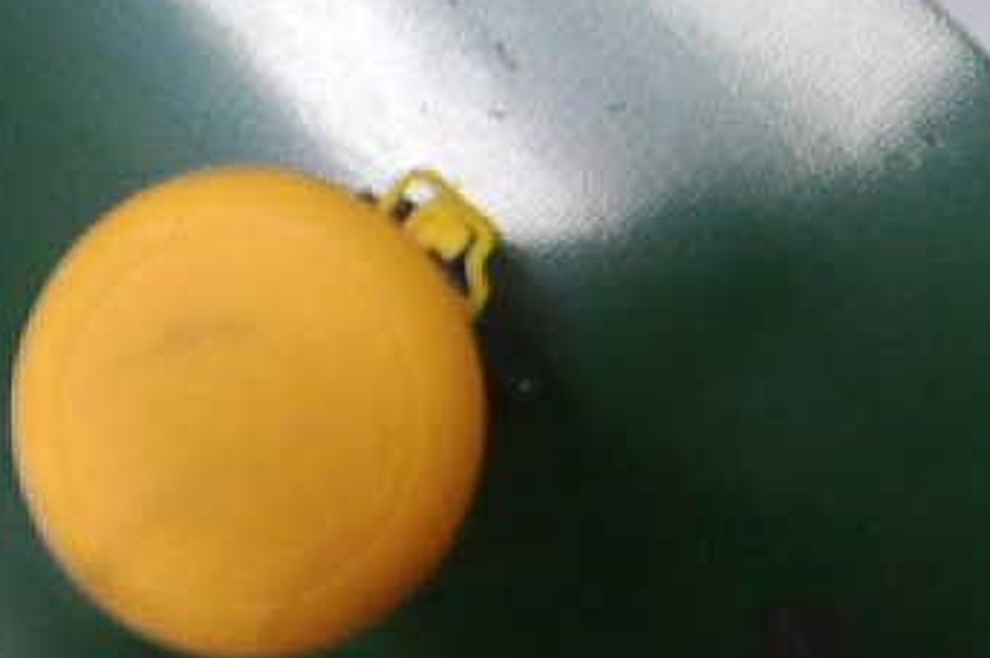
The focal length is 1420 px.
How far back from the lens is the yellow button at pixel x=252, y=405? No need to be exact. ~4in
